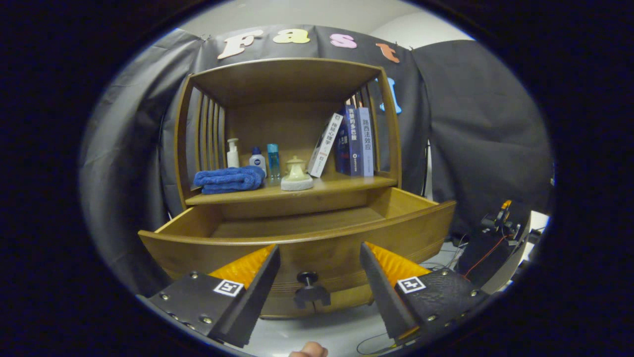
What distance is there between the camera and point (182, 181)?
276mm

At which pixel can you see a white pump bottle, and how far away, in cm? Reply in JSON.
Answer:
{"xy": [233, 153], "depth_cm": 52.7}

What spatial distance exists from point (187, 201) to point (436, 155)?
4.266 ft

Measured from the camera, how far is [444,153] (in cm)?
84.0

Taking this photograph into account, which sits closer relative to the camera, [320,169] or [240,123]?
[320,169]

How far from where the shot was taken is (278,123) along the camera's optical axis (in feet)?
2.042

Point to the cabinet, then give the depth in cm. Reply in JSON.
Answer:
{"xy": [290, 74], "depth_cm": 37.1}

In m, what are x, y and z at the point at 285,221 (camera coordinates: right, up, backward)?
(-0.102, -0.120, -0.441)

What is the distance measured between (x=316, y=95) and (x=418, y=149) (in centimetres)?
74.3

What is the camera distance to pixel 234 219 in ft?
1.492

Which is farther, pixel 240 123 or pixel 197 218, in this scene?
pixel 240 123

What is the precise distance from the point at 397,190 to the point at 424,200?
0.094 m

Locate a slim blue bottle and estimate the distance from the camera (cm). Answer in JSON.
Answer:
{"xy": [273, 160], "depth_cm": 56.2}

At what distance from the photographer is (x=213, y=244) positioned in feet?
0.483

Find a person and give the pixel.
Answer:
(309, 350)

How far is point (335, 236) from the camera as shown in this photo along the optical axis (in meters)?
0.168

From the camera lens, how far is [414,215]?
193 millimetres

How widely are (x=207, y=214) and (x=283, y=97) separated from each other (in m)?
0.554

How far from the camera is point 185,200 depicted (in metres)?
0.284

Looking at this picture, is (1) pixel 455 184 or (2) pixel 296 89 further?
(1) pixel 455 184

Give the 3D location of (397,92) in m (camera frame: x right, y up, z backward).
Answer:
(0.483, 0.669, -0.783)
